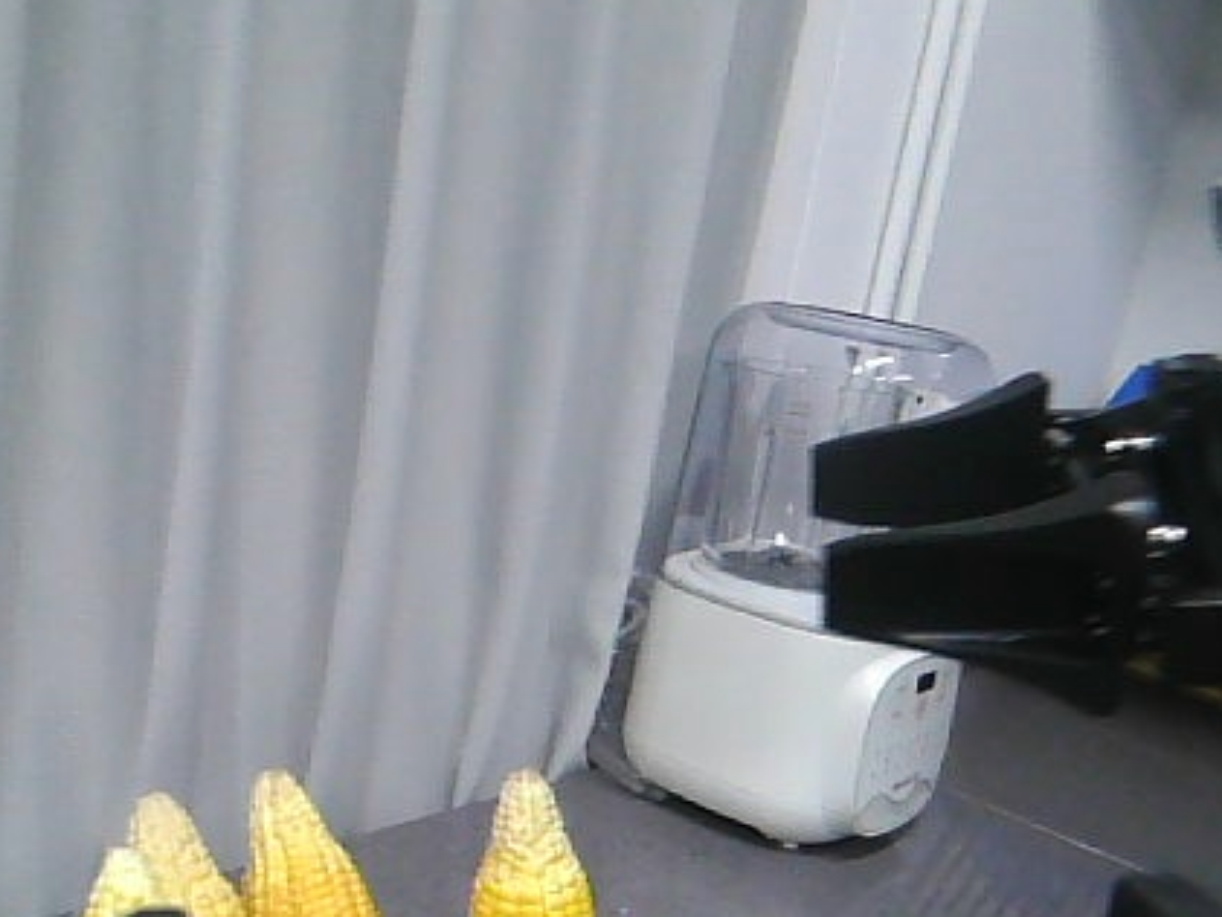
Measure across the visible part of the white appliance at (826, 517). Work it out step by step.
Actual size ~ 36.1 cm
Endpoints: (764, 832), (867, 317)
Apparent size = sqrt((867 - 764)**2 + (832 - 317)**2) = 525 px
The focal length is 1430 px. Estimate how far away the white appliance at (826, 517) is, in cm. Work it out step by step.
Depth = focal length * actual size / apparent size = 1430 * 36.1 / 525 = 98.3 cm
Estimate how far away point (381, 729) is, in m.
0.921
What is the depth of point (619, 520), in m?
1.008
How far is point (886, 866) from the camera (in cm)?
101.7
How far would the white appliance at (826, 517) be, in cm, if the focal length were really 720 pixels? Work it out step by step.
Depth = focal length * actual size / apparent size = 720 * 36.1 / 525 = 49.5 cm
